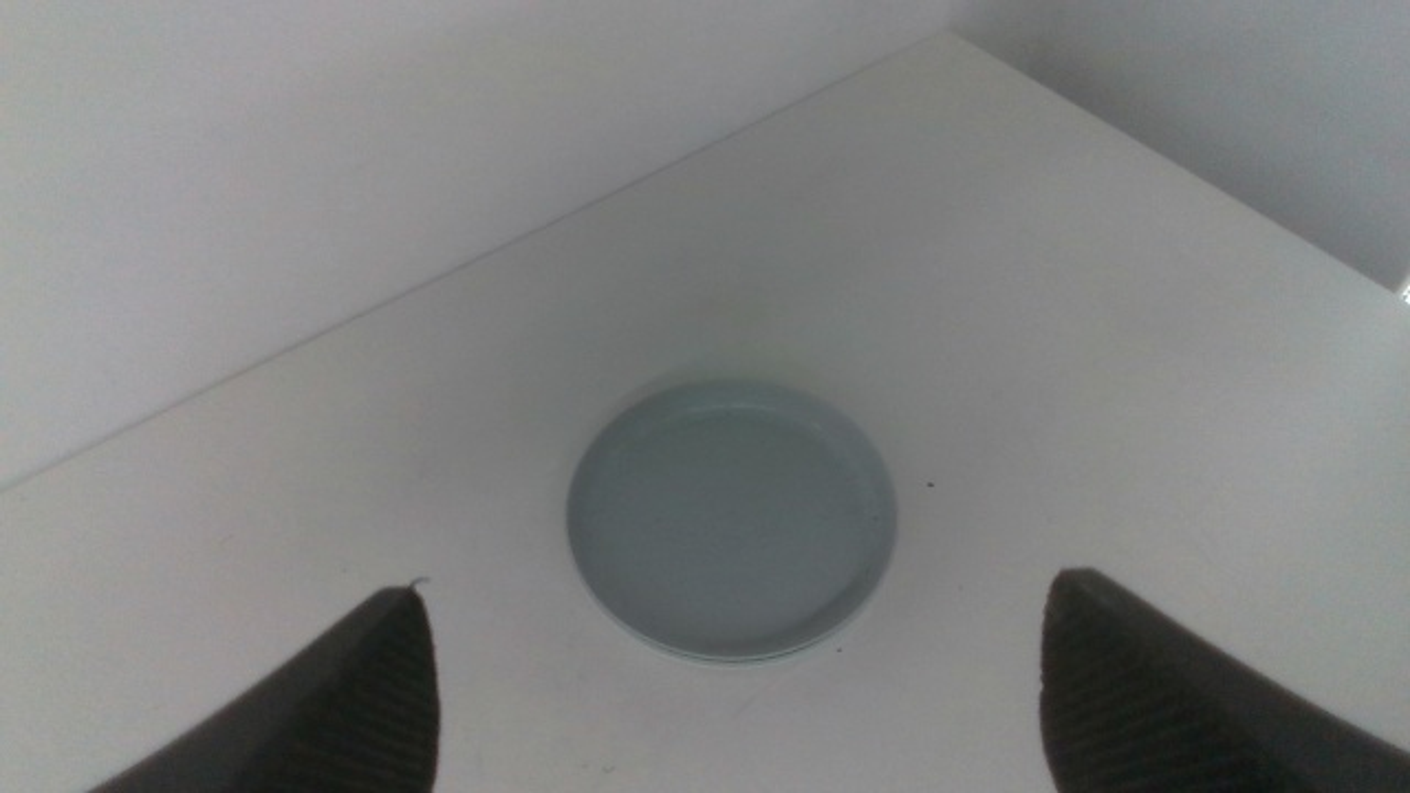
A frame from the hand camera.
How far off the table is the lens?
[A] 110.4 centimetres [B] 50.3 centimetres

B

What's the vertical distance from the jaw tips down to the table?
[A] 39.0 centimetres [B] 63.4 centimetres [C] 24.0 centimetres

A

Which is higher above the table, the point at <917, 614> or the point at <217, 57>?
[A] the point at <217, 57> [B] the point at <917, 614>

A

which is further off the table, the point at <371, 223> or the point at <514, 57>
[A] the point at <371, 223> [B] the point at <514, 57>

B

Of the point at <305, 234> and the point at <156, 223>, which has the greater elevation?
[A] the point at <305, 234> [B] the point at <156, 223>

B

